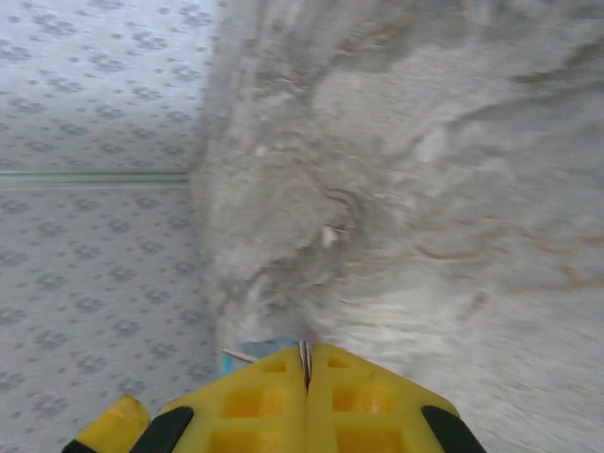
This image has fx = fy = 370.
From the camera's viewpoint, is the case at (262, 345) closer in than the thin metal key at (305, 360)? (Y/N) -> N
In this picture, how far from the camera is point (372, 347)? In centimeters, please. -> 27.5
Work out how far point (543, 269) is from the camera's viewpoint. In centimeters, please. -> 16.0
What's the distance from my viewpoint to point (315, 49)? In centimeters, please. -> 32.0
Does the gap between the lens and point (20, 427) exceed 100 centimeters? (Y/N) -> N
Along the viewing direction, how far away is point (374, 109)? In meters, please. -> 0.256
